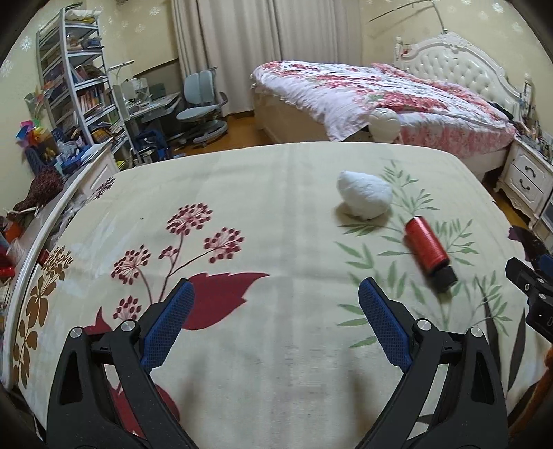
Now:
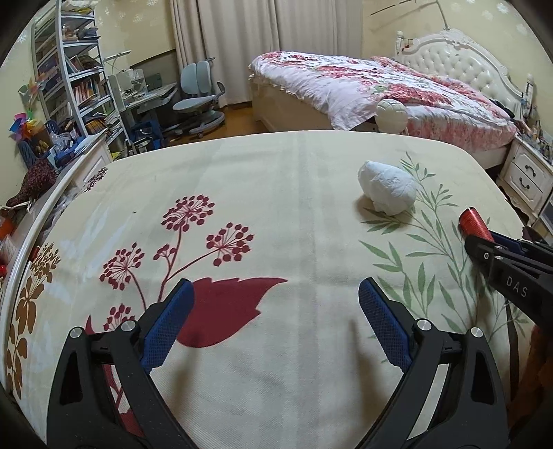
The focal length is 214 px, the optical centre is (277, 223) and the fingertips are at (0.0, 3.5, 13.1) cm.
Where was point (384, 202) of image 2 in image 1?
[360, 207]
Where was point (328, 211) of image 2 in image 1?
[309, 216]
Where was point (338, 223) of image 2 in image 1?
[317, 227]
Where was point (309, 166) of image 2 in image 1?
[296, 177]
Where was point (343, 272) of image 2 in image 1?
[317, 268]
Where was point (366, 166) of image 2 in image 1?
[342, 175]
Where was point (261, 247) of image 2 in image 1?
[249, 247]
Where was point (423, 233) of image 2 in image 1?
[398, 235]
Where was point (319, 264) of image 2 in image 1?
[297, 262]
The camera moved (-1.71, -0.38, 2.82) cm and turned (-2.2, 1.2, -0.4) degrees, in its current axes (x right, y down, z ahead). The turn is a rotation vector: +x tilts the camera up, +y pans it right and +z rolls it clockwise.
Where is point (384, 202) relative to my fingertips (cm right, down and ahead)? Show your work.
Same point in image 1: (360, 207)
Lens distortion: too large to triangulate
Estimated depth ≈ 16.2 cm
Right of the camera ≈ 9.0 cm
Down from the camera ≈ -1.8 cm
From the fingertips = (right, down, depth) − fingertips = (9.0, -1.8, 16.2) − (0.0, 3.5, 13.1) = (9.0, -5.3, 3.1) cm
If I closed now, would that point be between the fingertips? no
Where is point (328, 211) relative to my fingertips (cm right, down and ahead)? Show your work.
Same point in image 1: (309, 216)
Lens distortion: small
Corrected for the turn = (309, 216) rotated by (2.2, -1.2, 0.4) degrees = (305, 208)
Disparity in x = 305 − 328 = -23 px
Pixels from centre = 305 − 277 = 28 px
Depth = (focal length × move right − pixels from centre × move ahead) / disparity = (214 × (-1.71) − 28 × 2.82) / (-23) = (-365.94 − 78.96) / (-23) = -444.9 / (-23) = 19.3 cm
Right of the camera = (x − centre x) × depth / focal length = (328 − 277) × 19.3 / 214 = 4.6 cm
Down from the camera = (y − centre y) × depth / focal length = (211 − 223) × 19.3 / 214 = -1.1 cm
From the fingertips = (right, down, depth) − fingertips = (4.6, -1.1, 19.3) − (0.0, 3.5, 13.1) = (4.6, -4.6, 6.2) cm
If I closed now, would that point be between the fingertips? no
